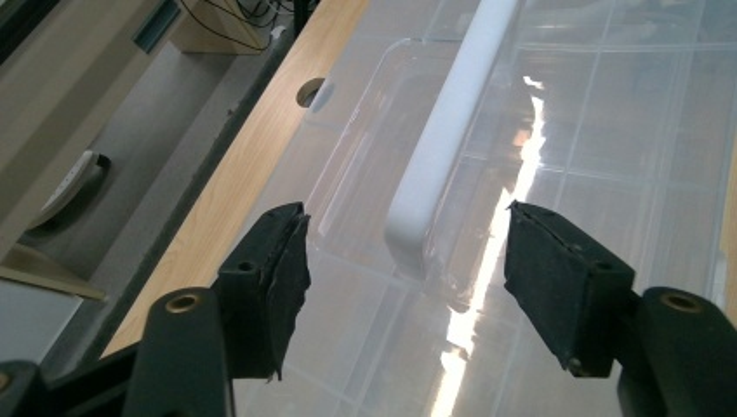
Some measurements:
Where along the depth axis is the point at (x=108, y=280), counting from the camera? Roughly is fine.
about 135 cm
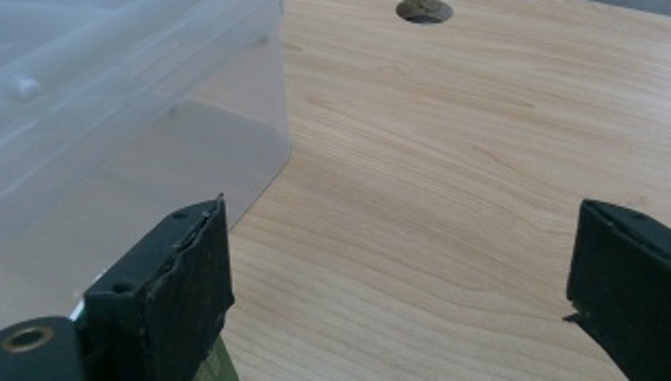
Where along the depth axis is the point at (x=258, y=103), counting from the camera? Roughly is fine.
about 23 cm
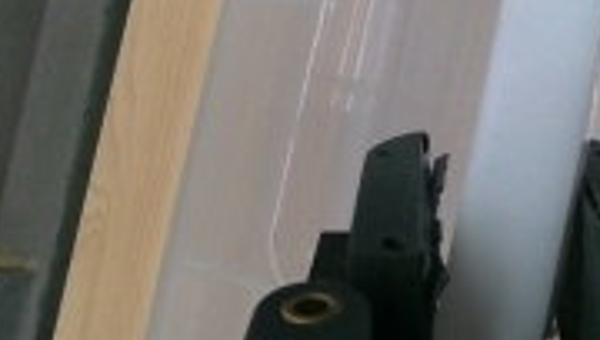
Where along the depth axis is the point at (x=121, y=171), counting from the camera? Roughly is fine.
about 47 cm
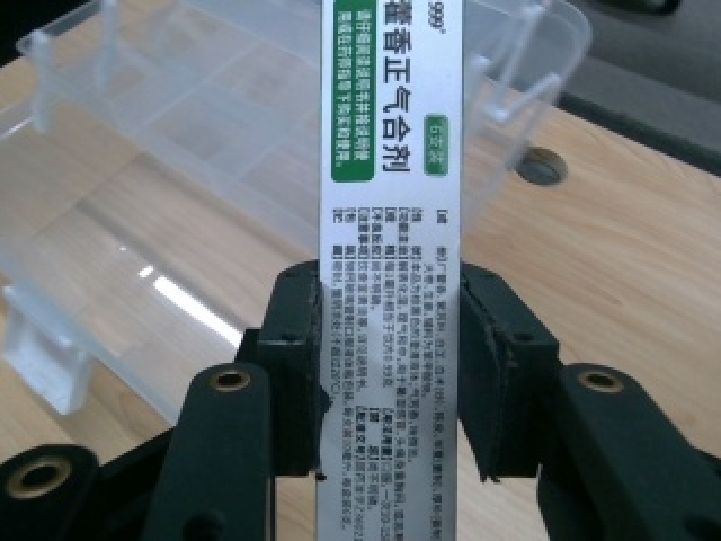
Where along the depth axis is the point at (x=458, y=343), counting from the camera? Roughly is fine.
about 9 cm
